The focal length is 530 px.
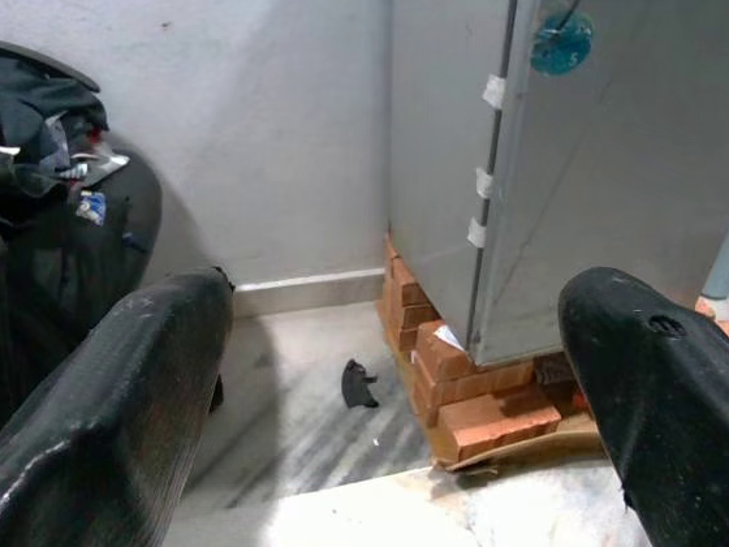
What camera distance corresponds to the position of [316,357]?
1.173m

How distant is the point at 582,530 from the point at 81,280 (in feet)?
2.724

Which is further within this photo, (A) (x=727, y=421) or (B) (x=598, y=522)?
(B) (x=598, y=522)

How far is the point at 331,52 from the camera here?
992mm

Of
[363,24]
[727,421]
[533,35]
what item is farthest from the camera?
[363,24]

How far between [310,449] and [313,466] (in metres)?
0.035

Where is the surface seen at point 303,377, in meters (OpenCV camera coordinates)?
(-0.129, 0.219, 1.126)

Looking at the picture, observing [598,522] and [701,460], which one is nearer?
[701,460]

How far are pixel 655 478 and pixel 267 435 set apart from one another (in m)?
0.999

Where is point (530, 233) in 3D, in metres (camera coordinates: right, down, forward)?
(0.224, -0.054, 0.715)

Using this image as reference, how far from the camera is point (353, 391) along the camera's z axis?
1.091 metres

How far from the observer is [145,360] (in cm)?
6.6

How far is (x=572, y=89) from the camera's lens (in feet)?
1.974

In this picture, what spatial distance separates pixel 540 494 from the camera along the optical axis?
90.9 cm

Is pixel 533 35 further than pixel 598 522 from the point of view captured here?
No

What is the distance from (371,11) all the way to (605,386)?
1015mm

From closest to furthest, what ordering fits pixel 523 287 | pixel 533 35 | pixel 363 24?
pixel 533 35 < pixel 523 287 < pixel 363 24

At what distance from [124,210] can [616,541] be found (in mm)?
910

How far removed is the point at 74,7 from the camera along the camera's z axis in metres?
0.857

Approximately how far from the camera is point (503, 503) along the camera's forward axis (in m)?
0.897

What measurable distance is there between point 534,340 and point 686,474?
0.822 m

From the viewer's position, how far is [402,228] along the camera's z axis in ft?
3.530

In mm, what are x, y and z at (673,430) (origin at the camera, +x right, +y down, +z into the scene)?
(40, 20, 69)
